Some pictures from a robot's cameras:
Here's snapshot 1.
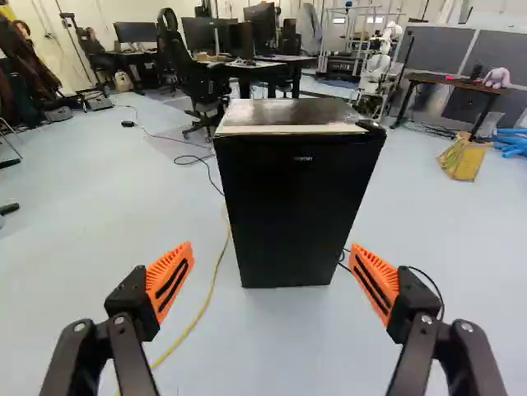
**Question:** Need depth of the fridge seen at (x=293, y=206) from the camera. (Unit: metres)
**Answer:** 0.664

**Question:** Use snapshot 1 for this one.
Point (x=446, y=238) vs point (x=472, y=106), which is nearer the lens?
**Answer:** point (x=446, y=238)

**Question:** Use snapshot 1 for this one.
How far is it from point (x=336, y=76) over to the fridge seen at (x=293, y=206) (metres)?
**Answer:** 5.810

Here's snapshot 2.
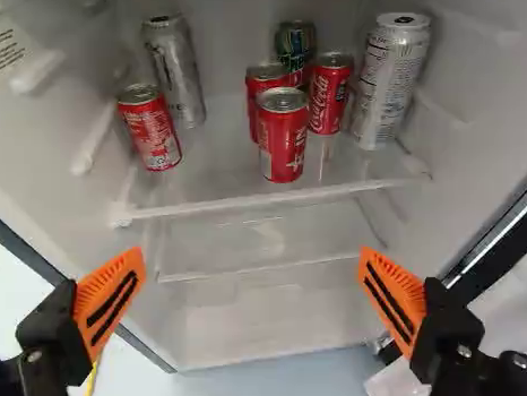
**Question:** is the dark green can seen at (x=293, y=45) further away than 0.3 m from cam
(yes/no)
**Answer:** yes

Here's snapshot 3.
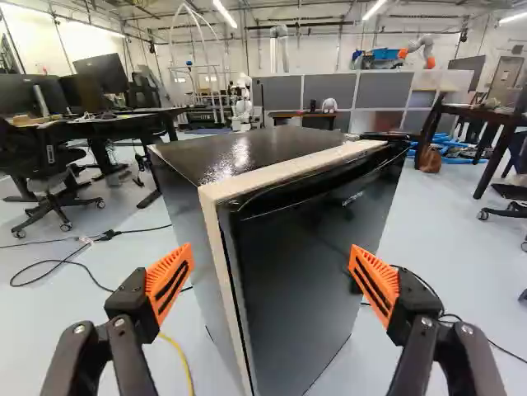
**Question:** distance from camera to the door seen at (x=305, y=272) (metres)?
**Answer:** 0.336

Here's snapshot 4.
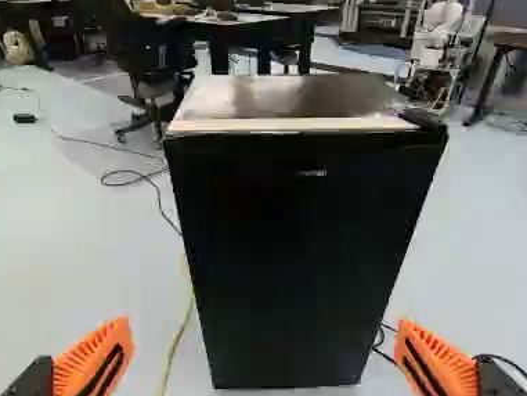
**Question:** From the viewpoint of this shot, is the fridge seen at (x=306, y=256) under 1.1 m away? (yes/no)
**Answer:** yes

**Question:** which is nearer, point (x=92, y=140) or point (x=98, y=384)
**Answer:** point (x=98, y=384)

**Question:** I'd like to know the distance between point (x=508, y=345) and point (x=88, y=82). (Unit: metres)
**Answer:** 4.801

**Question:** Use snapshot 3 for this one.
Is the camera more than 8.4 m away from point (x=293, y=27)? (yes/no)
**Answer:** no

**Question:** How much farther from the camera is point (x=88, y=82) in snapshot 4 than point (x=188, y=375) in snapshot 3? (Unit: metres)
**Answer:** 3.619

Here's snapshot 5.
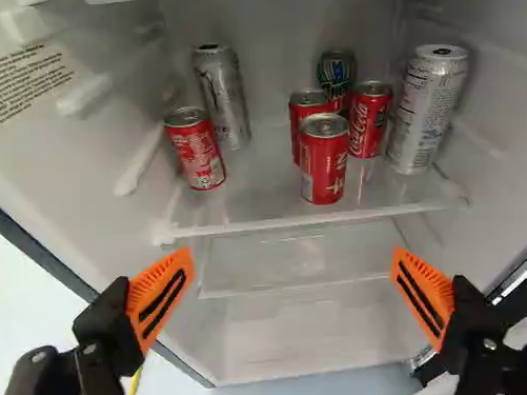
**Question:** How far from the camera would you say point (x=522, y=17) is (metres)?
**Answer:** 0.194

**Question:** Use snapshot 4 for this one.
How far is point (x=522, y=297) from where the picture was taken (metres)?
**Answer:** 1.290

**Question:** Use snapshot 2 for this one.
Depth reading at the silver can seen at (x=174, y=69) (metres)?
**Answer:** 0.365

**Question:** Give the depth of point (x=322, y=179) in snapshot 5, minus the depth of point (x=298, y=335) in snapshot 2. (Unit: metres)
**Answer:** -0.278

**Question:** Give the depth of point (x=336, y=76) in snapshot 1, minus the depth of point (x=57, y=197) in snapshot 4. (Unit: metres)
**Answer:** 3.152

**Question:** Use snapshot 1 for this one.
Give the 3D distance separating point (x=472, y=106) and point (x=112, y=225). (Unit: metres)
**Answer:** 3.991

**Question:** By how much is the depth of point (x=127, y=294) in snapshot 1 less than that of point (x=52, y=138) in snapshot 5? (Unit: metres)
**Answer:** 0.087

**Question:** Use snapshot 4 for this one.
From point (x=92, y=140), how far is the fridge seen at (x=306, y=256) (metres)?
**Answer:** 2.554

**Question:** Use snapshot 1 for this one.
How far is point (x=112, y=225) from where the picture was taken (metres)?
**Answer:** 1.361

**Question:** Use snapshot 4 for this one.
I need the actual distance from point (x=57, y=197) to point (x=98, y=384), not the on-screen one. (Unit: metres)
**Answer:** 2.154

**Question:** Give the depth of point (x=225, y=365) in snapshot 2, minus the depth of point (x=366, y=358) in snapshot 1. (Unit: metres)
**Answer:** -0.251

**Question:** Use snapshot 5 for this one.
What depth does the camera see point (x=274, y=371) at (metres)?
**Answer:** 0.511

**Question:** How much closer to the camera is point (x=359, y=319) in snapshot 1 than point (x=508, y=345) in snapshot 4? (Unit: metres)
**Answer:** 0.196

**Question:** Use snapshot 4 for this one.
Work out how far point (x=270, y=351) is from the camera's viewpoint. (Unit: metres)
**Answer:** 0.835

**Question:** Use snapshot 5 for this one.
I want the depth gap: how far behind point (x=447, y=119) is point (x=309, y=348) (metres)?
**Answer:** 0.248

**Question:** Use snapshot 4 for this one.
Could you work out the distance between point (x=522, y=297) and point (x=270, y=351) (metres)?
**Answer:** 1.132

